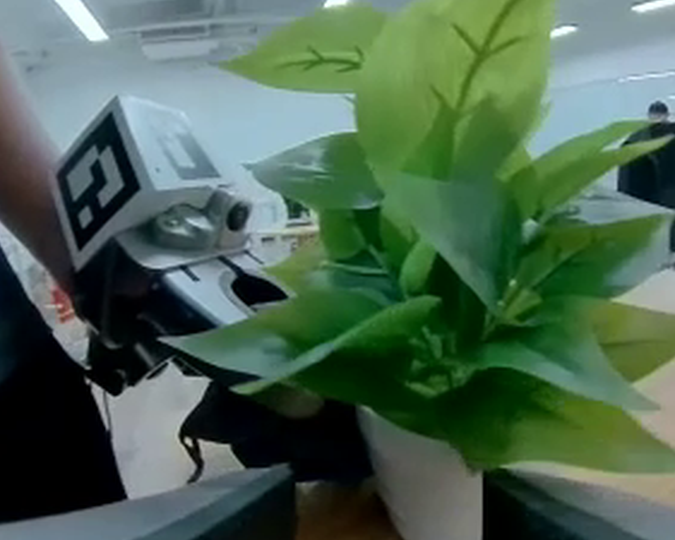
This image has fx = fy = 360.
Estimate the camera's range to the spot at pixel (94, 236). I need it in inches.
7.0 inches
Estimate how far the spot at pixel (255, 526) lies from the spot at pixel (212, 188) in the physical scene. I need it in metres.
0.192 metres
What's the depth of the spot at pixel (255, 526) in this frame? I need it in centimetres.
8.3 centimetres
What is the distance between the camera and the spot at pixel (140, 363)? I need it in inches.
8.2 inches
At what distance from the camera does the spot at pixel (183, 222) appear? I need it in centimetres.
20.4 centimetres
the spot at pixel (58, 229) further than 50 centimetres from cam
No
